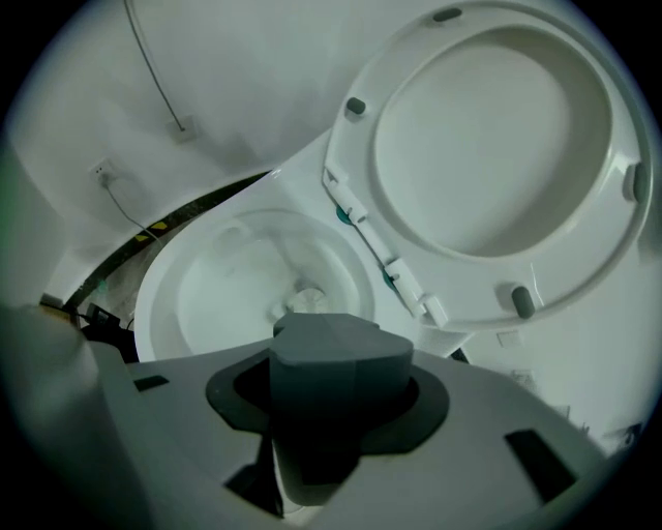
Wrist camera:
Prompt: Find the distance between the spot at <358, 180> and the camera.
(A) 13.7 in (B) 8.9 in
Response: (B)

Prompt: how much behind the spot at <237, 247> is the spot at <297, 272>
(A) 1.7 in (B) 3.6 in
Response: (B)

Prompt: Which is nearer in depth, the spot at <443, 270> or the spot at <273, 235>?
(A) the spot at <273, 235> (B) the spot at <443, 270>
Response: (B)

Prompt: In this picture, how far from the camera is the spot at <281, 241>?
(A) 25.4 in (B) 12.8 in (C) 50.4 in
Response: (B)

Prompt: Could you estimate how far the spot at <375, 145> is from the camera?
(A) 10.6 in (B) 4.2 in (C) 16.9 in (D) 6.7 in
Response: (D)

